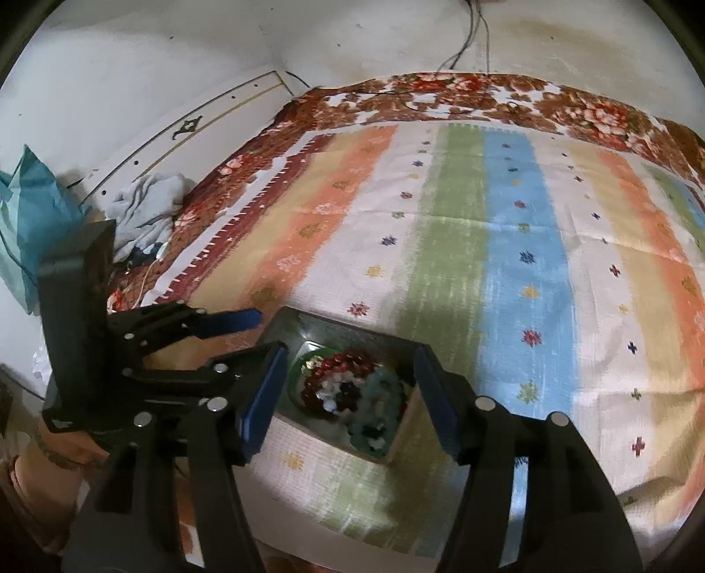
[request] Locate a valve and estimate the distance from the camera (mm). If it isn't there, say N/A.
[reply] N/A
